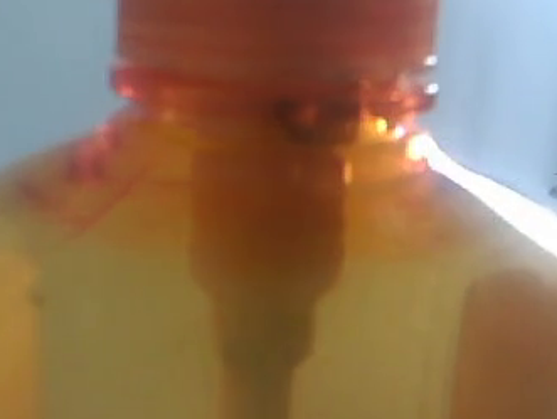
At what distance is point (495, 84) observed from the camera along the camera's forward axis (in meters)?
1.189

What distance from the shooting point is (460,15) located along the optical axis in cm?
105.0

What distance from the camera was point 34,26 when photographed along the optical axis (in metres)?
0.514

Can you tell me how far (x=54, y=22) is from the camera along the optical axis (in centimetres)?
52.6

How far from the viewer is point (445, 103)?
3.494ft

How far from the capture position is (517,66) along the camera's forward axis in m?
1.240

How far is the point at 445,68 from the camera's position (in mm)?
1044

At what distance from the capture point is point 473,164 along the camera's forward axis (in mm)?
1189
